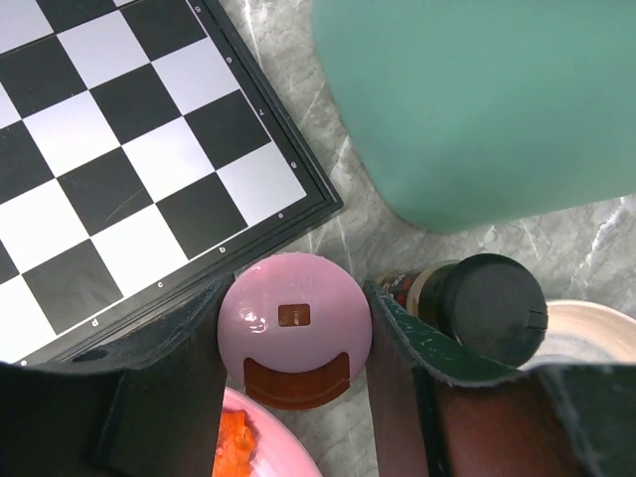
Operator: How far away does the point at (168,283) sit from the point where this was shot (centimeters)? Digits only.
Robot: 19.7
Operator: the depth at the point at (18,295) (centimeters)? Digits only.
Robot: 18.6
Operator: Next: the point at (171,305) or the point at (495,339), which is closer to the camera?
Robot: point at (495,339)
